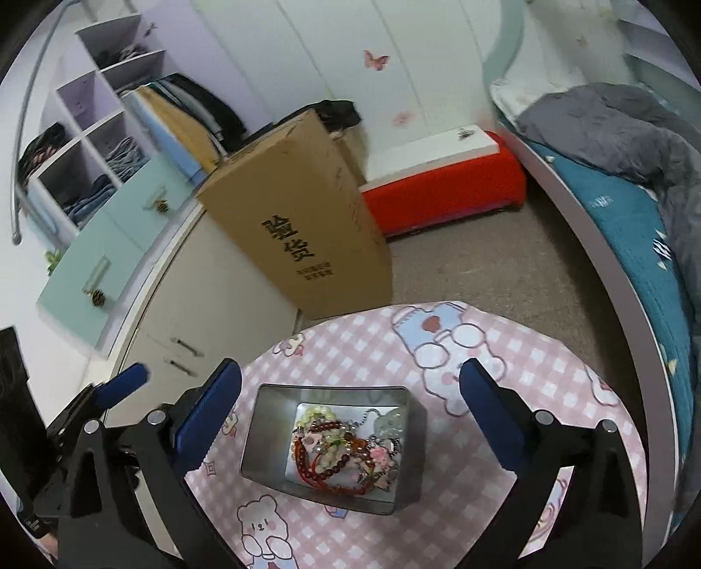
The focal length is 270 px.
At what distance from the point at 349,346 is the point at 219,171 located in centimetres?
87.3

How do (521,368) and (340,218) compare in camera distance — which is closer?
(521,368)

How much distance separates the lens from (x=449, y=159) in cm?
103.6

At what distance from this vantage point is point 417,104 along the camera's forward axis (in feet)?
3.614

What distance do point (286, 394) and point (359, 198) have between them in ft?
3.198

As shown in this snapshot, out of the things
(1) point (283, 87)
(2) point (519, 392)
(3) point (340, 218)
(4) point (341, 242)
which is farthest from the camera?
(1) point (283, 87)

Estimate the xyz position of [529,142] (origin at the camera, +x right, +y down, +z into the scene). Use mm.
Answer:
(742, -594, 811)

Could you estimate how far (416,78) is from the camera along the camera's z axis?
3.247 feet

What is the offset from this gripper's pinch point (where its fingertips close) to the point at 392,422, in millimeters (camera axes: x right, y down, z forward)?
(38, 86, 89)

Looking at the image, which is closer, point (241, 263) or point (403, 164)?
point (241, 263)

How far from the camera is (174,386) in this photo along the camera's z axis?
629 millimetres

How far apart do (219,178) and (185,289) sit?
37.3 cm

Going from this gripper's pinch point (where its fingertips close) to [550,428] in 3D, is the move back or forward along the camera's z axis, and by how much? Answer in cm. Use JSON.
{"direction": "back", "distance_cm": 7.3}

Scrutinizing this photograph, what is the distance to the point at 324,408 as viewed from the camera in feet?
0.832

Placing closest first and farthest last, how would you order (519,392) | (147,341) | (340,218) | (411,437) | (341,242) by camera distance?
1. (411,437)
2. (519,392)
3. (147,341)
4. (340,218)
5. (341,242)

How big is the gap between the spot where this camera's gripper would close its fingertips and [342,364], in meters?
0.165

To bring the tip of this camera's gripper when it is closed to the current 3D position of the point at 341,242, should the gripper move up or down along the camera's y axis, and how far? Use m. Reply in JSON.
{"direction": "up", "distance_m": 0.192}

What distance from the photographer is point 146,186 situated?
0.717 m

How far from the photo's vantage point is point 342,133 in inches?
40.32

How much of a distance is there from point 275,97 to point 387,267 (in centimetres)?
104.8

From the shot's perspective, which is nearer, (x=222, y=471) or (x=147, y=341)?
(x=222, y=471)

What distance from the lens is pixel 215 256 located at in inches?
35.29

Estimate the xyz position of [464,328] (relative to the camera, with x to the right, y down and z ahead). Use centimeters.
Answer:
(11.0, 4.1, 24.1)

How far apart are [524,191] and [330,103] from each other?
974mm

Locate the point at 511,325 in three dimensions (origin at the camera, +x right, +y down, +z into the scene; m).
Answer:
(0.154, 0.038, 0.221)

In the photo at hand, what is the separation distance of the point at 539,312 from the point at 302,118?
108.8 centimetres

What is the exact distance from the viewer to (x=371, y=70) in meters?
0.983
